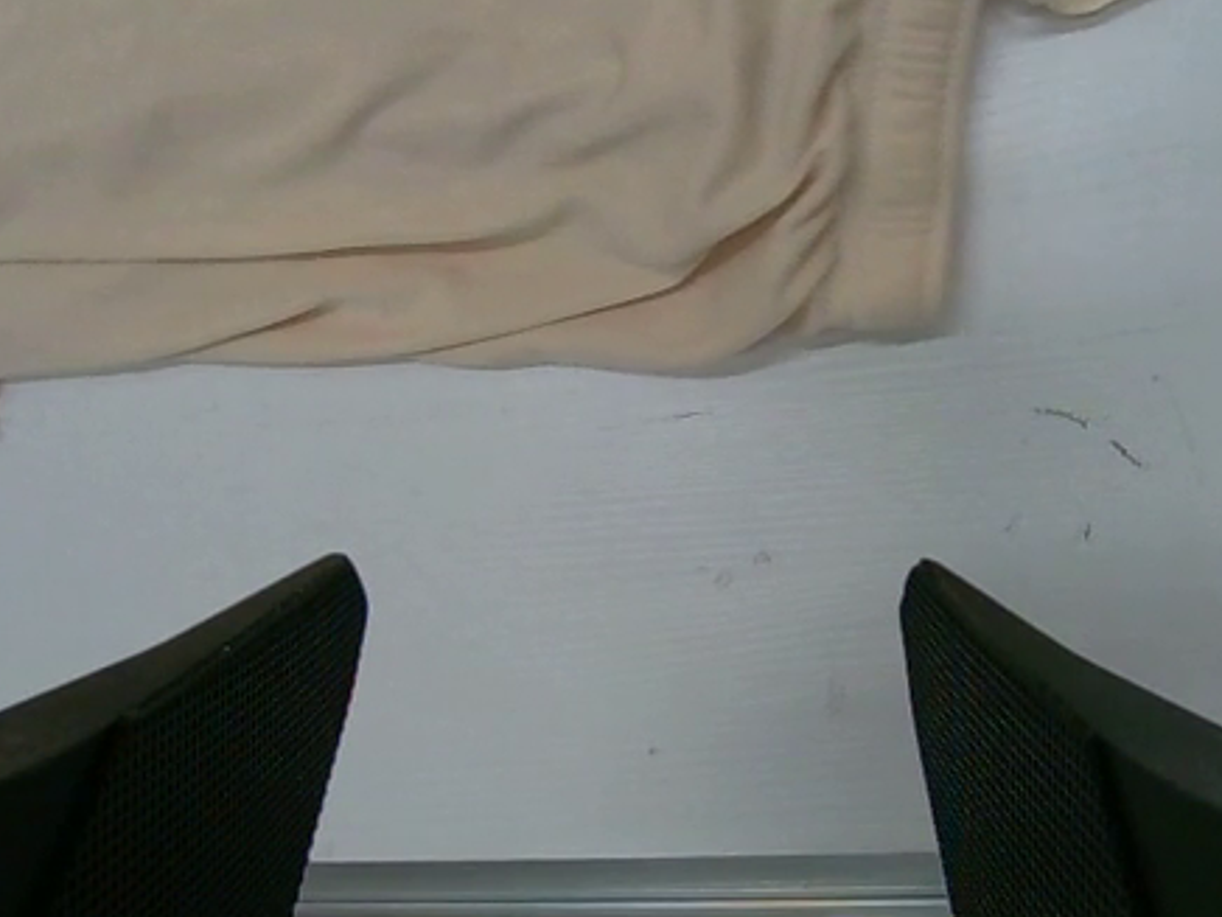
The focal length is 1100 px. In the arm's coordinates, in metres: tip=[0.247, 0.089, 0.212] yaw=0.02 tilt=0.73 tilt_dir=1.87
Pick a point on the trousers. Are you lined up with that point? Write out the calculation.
Trousers: at (393, 110)
Spot straight below the gripper: (813, 395)
Offset right in the image ≈ -0.130 m
Offset up in the image ≈ 0.087 m
Image right, in the arm's axes = (cos(yaw), sin(yaw)) = (cos(0.02), sin(0.02)) = (1.000, 0.020)
Image up, in the arm's axes = (-sin(yaw), cos(yaw)) = (-0.020, 1.000)
Move = offset right × image right + offset up × image up = -0.130 × (1.000, 0.020) + 0.087 × (-0.020, 1.000) = (-0.132, 0.084) m
Goal = tip + move = (0.247, 0.089) + (-0.132, 0.084) = (0.115, 0.173) m
Distance to move = √((-0.132)² + 0.084²) = 0.156 m
Lined up (within 0.02 m)? 0.156 ≥ 0.02, so no
